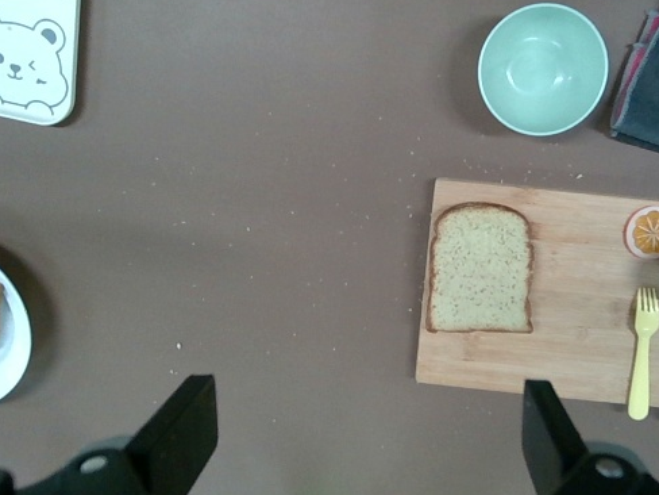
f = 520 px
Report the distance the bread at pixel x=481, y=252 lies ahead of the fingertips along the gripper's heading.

Approximately 14.9 inches.

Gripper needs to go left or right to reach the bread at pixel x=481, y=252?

Right.

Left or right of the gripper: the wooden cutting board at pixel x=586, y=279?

Right.

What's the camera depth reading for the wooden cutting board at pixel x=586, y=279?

Approximately 22.1 inches.

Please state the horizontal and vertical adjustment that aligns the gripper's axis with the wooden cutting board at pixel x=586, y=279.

Right 8.1 inches, down 2.8 inches.

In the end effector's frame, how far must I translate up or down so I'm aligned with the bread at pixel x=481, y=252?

Down 1.5 inches.

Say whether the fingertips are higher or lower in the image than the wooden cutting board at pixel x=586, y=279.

Lower.

